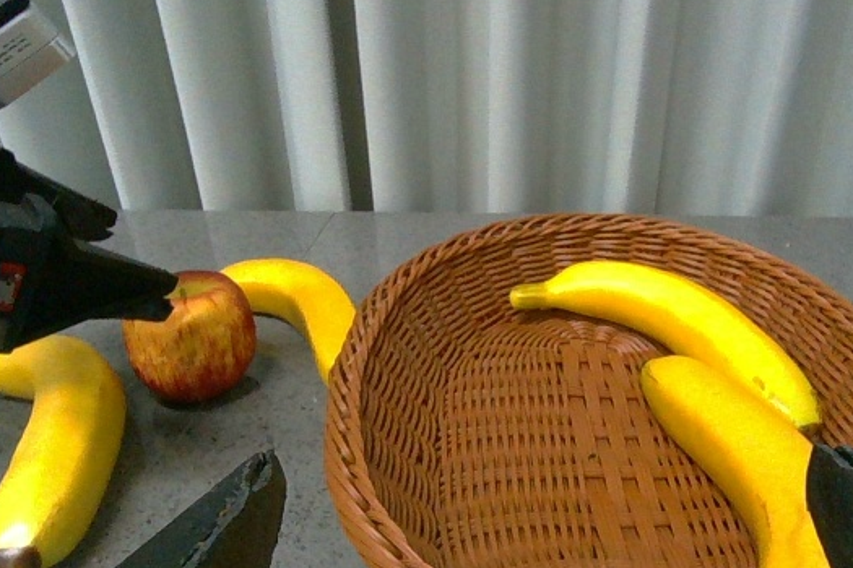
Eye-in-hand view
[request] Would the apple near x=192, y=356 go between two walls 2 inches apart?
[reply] no
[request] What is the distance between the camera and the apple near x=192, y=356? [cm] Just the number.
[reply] 34.7
